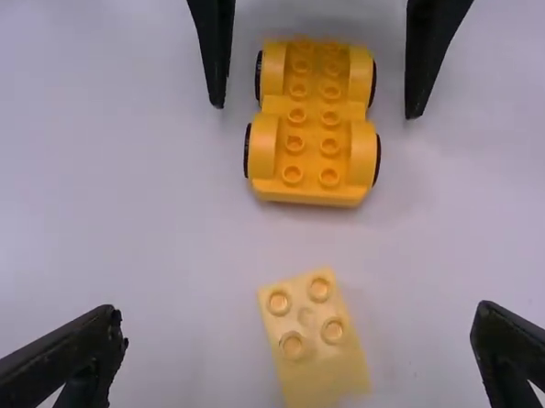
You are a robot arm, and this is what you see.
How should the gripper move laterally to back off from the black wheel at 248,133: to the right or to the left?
right
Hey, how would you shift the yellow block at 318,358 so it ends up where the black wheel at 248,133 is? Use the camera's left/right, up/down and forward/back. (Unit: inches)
1.1 in to the left, then 3.3 in up, then 1.3 in forward
